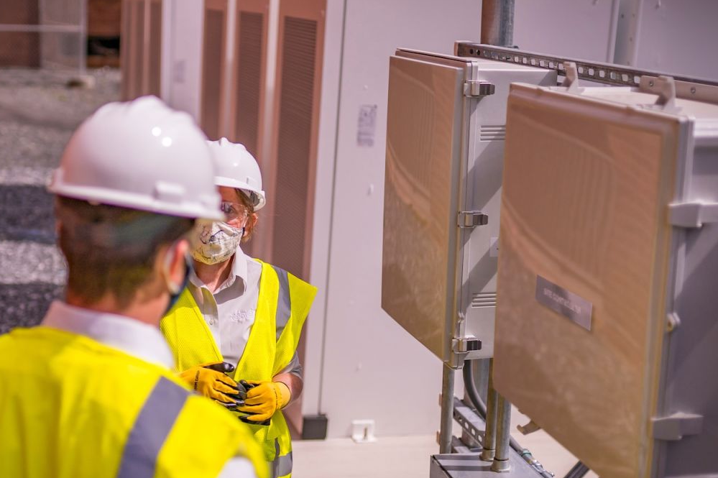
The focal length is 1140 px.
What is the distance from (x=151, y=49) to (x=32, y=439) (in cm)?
1041

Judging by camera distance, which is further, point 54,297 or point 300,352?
point 54,297

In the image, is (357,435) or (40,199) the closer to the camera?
(357,435)

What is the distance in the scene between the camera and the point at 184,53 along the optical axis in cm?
990

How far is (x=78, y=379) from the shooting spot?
171 centimetres

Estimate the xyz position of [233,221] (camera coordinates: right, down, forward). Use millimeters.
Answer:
(-379, -52, 3435)

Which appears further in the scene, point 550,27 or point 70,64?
point 70,64

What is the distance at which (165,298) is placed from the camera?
1.82 meters

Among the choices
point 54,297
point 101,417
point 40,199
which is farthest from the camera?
point 40,199

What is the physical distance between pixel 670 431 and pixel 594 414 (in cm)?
23

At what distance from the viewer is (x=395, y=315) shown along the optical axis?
149 inches

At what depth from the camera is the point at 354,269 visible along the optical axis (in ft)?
19.5

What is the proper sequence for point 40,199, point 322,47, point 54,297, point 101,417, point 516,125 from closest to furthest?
point 101,417
point 516,125
point 322,47
point 54,297
point 40,199

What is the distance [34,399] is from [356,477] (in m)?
4.10

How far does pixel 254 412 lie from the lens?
3.39 meters

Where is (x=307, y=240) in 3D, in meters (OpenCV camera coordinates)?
(-0.26, 0.01, 5.91)

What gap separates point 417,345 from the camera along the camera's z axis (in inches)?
240

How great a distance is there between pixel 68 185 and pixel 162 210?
0.52 feet

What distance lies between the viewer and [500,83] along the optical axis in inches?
128

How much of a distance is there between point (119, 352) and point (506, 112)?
5.20 ft

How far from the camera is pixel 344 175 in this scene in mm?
5827

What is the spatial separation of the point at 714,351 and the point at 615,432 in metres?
0.26

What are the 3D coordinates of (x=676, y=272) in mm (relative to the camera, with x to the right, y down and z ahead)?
(589, 62, 2164)
